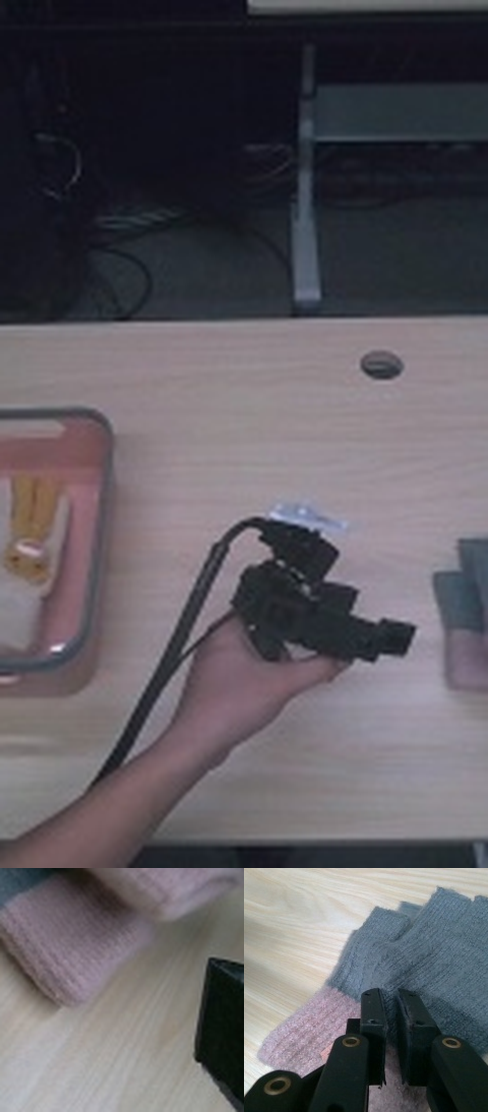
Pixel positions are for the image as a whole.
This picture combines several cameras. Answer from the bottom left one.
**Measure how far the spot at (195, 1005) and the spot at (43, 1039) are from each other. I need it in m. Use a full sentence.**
Between the spot at (195, 1005) and the spot at (43, 1039), the distance is 0.098 meters.

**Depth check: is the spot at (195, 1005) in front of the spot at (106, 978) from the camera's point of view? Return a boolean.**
False

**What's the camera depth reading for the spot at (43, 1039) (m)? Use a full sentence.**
Measured from the camera, the spot at (43, 1039) is 0.203 meters away.

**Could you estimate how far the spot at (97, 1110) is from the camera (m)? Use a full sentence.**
The camera is separated from the spot at (97, 1110) by 0.207 meters.

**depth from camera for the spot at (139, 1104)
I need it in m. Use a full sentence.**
The depth of the spot at (139, 1104) is 0.222 meters.

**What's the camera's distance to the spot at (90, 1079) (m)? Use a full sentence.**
Measured from the camera, the spot at (90, 1079) is 0.210 meters away.

